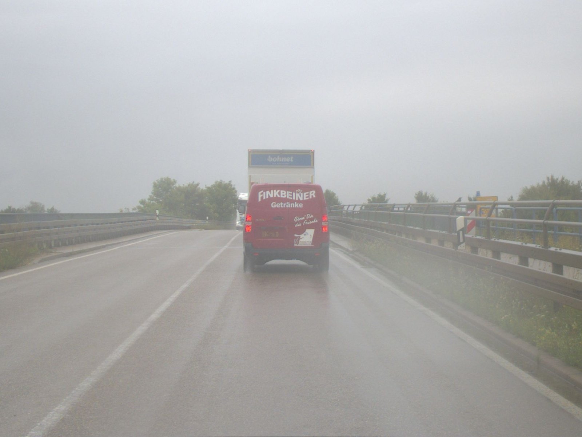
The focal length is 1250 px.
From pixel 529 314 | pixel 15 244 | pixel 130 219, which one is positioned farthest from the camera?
pixel 130 219

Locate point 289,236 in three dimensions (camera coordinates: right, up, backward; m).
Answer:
(-0.03, -0.36, -25.82)

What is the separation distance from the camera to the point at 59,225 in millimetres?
36857

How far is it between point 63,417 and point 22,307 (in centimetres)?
890

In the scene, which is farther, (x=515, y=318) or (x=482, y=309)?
(x=482, y=309)

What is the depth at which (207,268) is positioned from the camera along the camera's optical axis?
27.3m

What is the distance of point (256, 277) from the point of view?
25110 mm

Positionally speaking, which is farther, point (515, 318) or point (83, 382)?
point (515, 318)

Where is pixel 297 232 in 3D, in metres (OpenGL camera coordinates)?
(0.14, -0.28, -25.69)

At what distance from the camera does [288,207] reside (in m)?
25.6

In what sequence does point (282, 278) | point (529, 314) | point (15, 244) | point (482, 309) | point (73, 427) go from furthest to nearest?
point (15, 244) > point (282, 278) > point (482, 309) > point (529, 314) > point (73, 427)

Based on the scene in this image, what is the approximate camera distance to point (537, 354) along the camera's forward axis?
12.0 m

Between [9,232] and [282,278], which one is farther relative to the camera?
[9,232]

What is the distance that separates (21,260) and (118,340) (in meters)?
14.7

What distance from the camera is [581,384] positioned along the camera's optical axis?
1020cm

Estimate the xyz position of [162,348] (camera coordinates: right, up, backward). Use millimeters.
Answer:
(-1323, -1328, -12832)

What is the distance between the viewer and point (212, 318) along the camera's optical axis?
16.1 m

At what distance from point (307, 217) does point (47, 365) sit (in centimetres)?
1458

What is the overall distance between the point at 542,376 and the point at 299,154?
35.8 meters

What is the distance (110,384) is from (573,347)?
406 centimetres

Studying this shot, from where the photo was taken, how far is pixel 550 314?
1384cm

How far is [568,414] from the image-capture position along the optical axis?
8.79 meters

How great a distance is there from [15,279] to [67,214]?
19.8 meters
